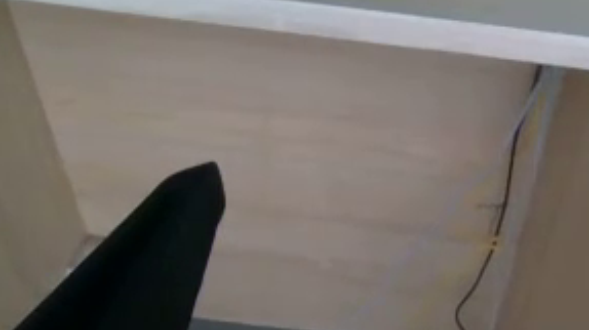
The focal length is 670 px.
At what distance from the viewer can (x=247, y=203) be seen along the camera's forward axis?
1208 millimetres

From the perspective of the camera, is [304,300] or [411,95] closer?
[411,95]

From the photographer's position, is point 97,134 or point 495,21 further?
point 97,134

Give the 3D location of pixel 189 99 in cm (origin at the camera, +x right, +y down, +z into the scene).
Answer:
(-14.8, -9.6, 109.2)

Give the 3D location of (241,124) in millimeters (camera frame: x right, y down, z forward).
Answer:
(-74, -61, 1103)

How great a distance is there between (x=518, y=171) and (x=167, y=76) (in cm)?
54.7

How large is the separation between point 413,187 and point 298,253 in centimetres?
27.6

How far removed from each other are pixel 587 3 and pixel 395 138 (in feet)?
2.35

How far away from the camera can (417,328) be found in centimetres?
132.8

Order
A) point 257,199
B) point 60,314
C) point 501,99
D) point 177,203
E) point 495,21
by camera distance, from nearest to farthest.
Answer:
point 60,314
point 177,203
point 495,21
point 501,99
point 257,199

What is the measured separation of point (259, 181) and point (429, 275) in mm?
352

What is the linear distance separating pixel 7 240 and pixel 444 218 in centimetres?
66.1

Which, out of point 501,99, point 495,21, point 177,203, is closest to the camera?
point 177,203

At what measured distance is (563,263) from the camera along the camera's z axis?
0.77m

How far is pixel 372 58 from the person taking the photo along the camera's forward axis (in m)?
0.98

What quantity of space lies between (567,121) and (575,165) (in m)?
0.09

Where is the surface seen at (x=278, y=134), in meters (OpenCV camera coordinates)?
(-0.018, -0.046, 1.099)

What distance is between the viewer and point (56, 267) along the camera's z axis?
4.038 feet

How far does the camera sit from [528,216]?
3.354 ft

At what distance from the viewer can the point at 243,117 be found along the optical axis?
43.04 inches

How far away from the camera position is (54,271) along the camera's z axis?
122.4 cm

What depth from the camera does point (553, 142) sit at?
90.3cm

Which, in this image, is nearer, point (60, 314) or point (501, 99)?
point (60, 314)
